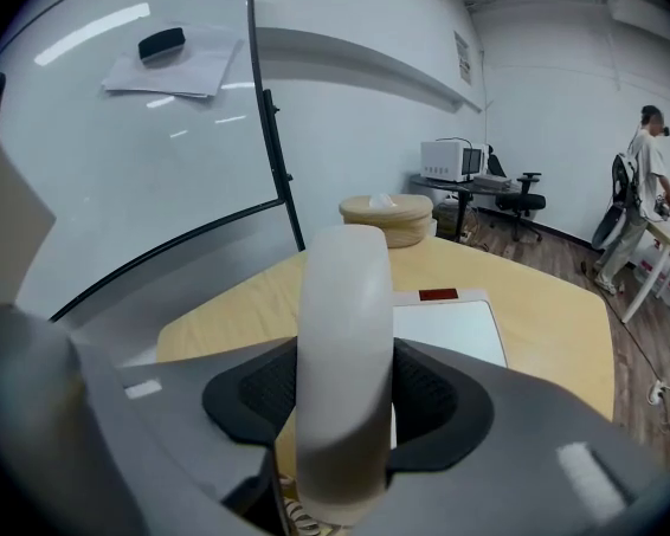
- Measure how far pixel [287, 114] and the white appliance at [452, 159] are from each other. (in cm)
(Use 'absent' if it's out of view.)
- around 92.8 cm
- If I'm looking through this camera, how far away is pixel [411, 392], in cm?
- around 6.8 cm
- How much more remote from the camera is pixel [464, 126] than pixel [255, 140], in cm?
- around 102.0 cm
